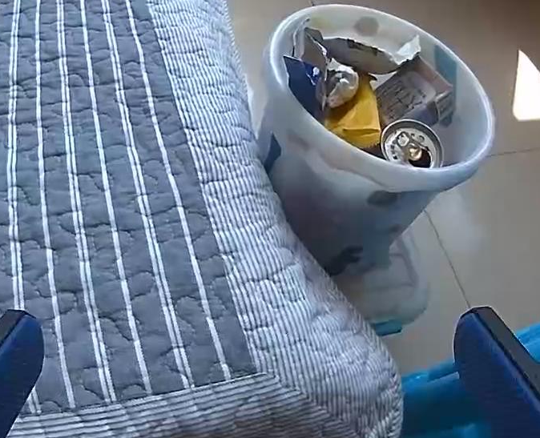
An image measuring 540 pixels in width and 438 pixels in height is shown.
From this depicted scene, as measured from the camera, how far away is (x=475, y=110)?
14.75 inches

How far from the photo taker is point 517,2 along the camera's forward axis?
1131 mm

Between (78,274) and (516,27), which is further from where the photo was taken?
(516,27)

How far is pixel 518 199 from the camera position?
74.2 centimetres

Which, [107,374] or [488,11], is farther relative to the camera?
[488,11]

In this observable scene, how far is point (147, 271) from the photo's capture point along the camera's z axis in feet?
0.919

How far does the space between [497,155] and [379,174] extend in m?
0.585

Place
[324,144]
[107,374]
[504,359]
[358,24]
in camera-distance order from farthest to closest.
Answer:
1. [358,24]
2. [324,144]
3. [107,374]
4. [504,359]

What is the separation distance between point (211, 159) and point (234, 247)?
66 mm

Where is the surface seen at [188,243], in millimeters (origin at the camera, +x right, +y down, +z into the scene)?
(-48, 15, 293)

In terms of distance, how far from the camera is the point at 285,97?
0.317 meters

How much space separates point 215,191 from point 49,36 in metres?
0.212

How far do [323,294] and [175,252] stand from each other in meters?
0.103

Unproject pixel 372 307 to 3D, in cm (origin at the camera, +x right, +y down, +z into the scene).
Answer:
(9.6, 8.4, 45.5)

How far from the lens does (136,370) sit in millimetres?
250

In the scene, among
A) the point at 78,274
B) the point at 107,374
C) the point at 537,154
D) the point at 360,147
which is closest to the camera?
the point at 107,374

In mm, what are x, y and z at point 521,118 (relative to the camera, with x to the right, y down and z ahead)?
(492, -185, 856)

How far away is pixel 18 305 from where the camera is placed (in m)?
0.256

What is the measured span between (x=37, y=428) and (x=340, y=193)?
0.805 ft

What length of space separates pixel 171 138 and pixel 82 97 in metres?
0.082

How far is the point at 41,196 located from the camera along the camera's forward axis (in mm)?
294

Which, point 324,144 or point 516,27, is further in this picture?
point 516,27

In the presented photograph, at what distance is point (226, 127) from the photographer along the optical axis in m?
0.345
